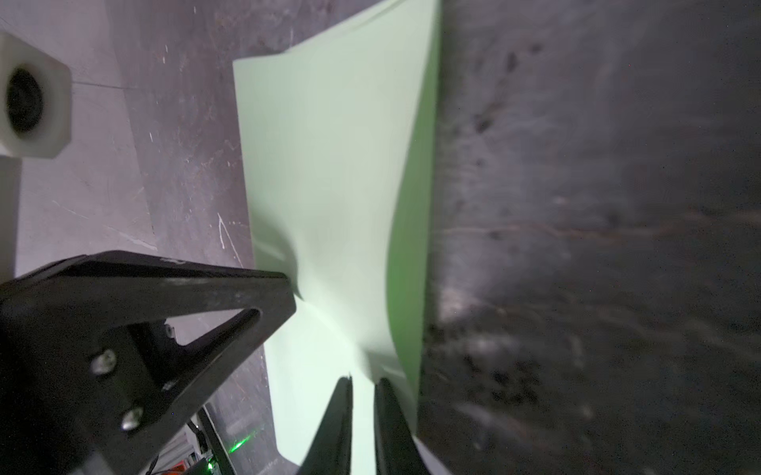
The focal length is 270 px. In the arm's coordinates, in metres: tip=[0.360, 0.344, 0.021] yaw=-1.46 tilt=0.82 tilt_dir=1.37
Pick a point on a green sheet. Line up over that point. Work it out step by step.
Green sheet: pixel (337, 101)
Where the gripper would land: (372, 381)
Gap right in the picture ≈ -0.010 m
Gap up in the picture ≈ 0.090 m
Picture right, in the arm's axes = (cos(yaw), sin(yaw)) = (cos(-1.46), sin(-1.46)) = (0.111, -0.994)
Picture up, in the arm's axes = (-sin(yaw), cos(yaw)) = (0.994, 0.111)
Move = gap right × picture right + gap up × picture up = -0.010 × (0.111, -0.994) + 0.090 × (0.994, 0.111) = (0.088, 0.020) m
Goal = tip + move = (0.360, 0.344) + (0.088, 0.020) = (0.448, 0.364) m
Length of the move = √(0.088² + 0.020²) = 0.090 m
Lined up to begin with (within 0.02 m)? 0.090 ≥ 0.02, so no
